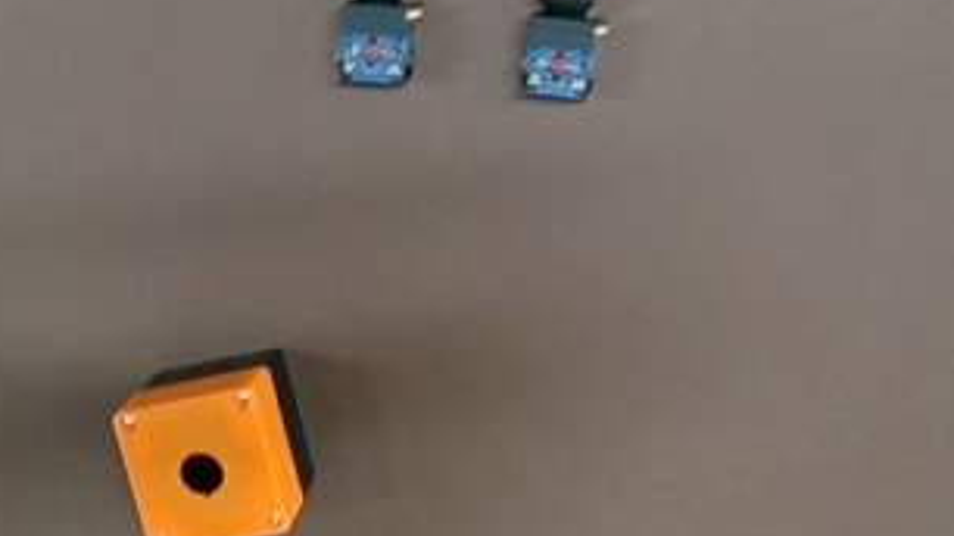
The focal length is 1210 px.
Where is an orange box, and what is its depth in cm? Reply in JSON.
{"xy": [213, 444], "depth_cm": 59.2}
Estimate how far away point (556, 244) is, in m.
0.639
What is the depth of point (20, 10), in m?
0.618
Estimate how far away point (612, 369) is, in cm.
65.0
